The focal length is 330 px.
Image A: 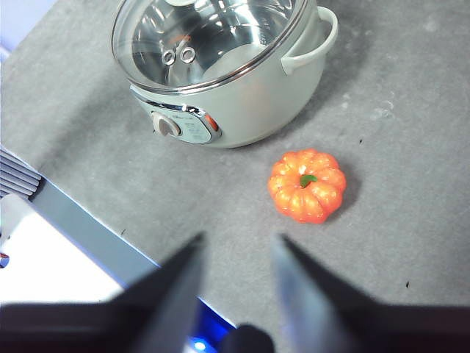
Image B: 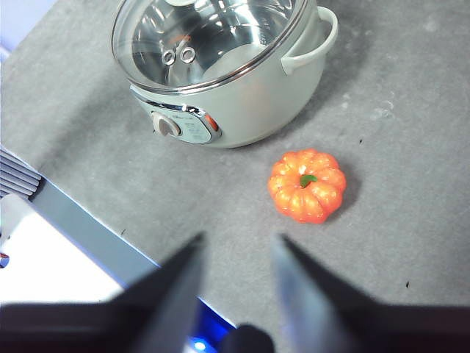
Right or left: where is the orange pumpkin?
right
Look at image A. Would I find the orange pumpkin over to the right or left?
right
